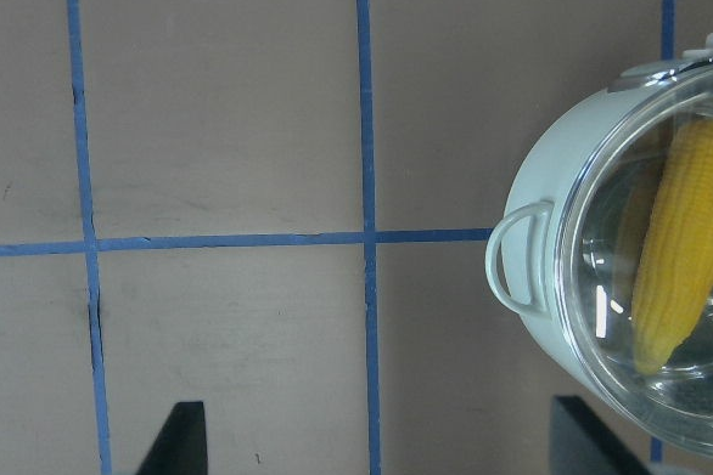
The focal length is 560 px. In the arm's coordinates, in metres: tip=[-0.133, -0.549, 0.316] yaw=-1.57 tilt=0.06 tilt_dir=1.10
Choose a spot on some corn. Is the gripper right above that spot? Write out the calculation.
Corn: pixel (675, 273)
Going straight down, the gripper lands at: (365, 249)
Error right in the image ≈ 0.208 m
Error up in the image ≈ -0.004 m
Image right, in the arm's axes = (cos(yaw), sin(yaw)) = (cos(-1.57), sin(-1.57)) = (0.001, -1.000)
Image up, in the arm's axes = (-sin(yaw), cos(yaw)) = (1.000, 0.001)
Move = error right * image right + error up * image up = 0.208 * (0.001, -1.000) + (-0.004) * (1.000, 0.001) = (-0.004, -0.208) m
Target = tip + move = (-0.133, -0.549) + (-0.004, -0.208) = (-0.137, -0.757) m
Distance to move = sqrt((-0.004)^2 + (-0.208)^2) = 0.208 m
Lined up (within 0.02 m)? 0.208 >= 0.02, so no
